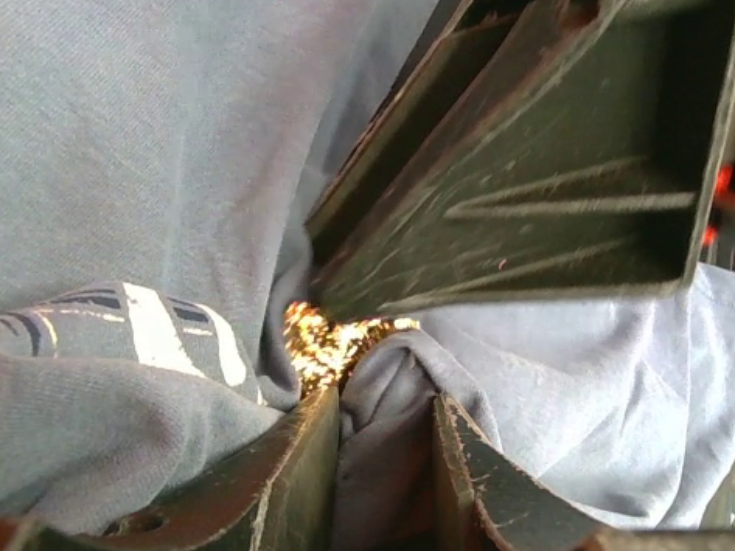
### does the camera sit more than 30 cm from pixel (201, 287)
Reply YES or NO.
NO

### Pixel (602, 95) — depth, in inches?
4.4 in

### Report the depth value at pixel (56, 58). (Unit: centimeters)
10.7 cm

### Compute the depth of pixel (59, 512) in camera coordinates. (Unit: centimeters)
8.6 cm

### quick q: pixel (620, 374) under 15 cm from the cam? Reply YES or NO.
NO

